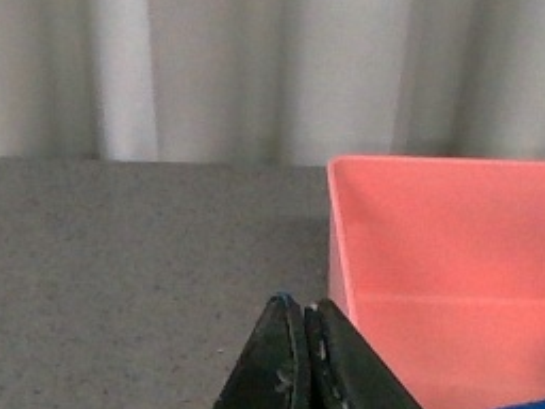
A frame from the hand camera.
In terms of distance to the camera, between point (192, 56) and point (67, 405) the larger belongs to point (192, 56).
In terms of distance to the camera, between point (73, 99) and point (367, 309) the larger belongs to point (73, 99).
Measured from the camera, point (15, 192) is 65.0 cm away.
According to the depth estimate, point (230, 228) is 62.1 cm from the camera.
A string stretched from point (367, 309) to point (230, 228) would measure 12.2 cm.
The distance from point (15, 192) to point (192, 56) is 17.4 cm.
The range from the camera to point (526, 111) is 68.7 cm.
